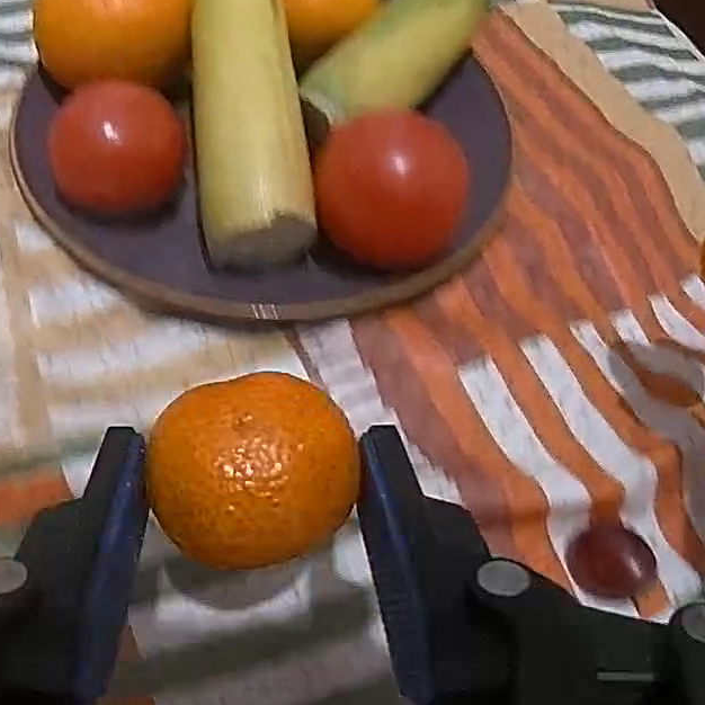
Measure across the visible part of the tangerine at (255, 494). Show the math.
True size ≈ 3.2 cm
Opposite edges: (237, 378), (267, 568)
Apparent size = sqrt((267 - 237)^2 + (568 - 378)^2) = 192 px
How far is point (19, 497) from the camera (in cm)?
17.0
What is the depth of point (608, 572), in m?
0.158
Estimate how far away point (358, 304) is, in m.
0.206
